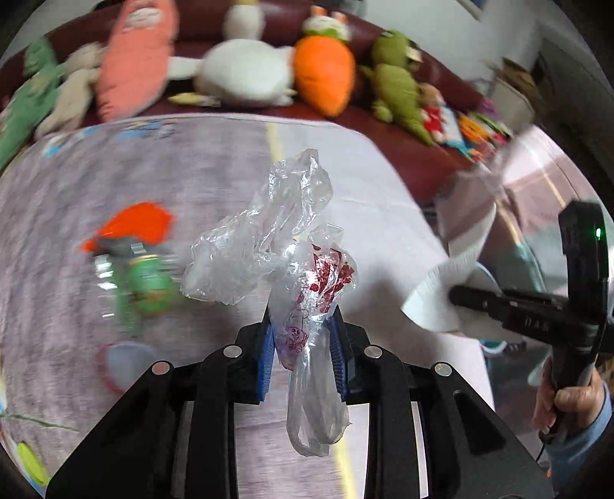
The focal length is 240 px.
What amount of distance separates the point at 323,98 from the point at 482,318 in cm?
81.5

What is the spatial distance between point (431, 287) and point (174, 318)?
0.227 meters

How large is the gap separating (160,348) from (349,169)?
38.8 cm

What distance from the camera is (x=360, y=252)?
294 mm

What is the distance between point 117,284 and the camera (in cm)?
16.3

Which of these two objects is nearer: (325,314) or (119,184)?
(325,314)

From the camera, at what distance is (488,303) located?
0.132 metres

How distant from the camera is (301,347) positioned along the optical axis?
9.1 centimetres

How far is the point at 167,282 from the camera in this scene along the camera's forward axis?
0.593 ft

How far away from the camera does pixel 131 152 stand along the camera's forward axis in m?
0.296

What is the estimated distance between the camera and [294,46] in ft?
2.128

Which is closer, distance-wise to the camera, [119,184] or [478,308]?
[478,308]

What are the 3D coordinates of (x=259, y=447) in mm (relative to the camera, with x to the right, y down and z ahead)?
(-34, 165, 143)

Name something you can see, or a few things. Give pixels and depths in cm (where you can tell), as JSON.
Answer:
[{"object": "green snack packet", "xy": [146, 284], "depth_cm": 16.6}, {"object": "crumpled clear plastic bag", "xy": [276, 230]}, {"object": "orange carrot", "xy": [324, 73], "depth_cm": 66.1}, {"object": "orange wrapper", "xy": [134, 222], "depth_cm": 17.9}, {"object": "white cup-shaped lid", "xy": [122, 361], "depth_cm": 14.0}]

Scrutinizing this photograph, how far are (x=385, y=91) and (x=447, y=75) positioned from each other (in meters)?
0.770

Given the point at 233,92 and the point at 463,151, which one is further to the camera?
the point at 463,151

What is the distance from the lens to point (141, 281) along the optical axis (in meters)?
0.165

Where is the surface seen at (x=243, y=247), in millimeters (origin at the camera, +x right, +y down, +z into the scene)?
(-25, -1, 101)
